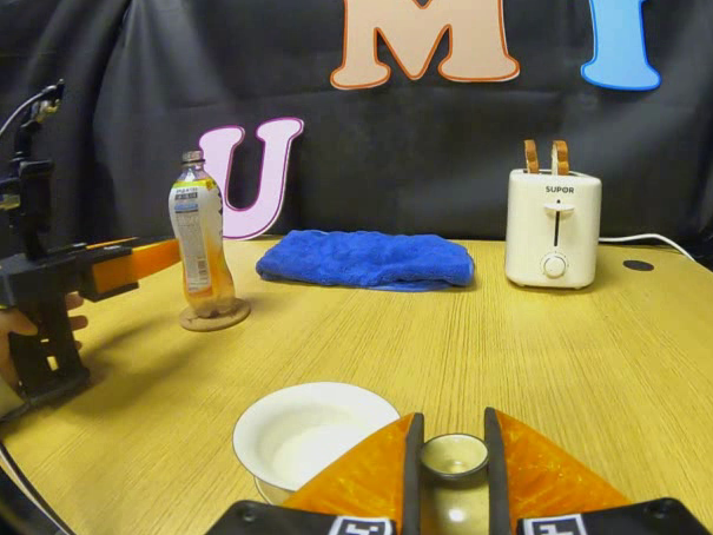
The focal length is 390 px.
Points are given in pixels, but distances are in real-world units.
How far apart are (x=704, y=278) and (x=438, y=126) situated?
603 mm

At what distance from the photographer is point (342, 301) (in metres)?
0.501

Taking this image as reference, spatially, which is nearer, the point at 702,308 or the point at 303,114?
the point at 702,308

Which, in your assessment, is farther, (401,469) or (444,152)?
(444,152)

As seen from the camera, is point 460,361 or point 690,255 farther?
point 690,255

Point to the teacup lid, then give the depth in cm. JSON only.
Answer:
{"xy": [455, 457], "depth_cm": 12.7}

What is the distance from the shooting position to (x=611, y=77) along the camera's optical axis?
20.53 inches

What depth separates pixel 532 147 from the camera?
1.677ft

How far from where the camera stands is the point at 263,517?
0.075 metres

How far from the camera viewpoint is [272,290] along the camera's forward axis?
1.809 feet

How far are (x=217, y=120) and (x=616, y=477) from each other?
1.025m

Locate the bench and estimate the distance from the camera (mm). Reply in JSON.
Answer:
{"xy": [641, 374], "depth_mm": 254}

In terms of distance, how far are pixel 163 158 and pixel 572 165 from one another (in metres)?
1.003

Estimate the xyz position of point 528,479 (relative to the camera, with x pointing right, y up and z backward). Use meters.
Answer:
(0.048, -0.077, -0.091)

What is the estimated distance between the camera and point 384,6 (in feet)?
1.939

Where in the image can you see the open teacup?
(305, 433)

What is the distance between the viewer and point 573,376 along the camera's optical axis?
0.278 metres

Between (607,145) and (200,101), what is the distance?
0.964 metres

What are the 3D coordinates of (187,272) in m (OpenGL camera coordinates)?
(-0.211, -0.009, -0.432)

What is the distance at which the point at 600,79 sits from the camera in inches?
20.98
